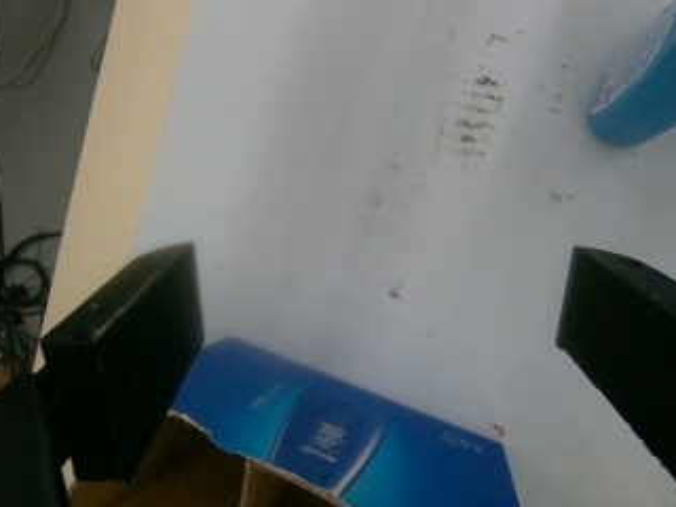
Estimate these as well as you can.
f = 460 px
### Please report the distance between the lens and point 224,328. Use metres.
0.408 m

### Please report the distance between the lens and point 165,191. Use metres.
0.414 m

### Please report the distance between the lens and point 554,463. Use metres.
0.354 m

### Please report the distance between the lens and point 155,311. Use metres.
0.082 m

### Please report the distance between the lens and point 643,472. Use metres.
0.341 m

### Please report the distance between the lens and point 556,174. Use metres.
0.345 m

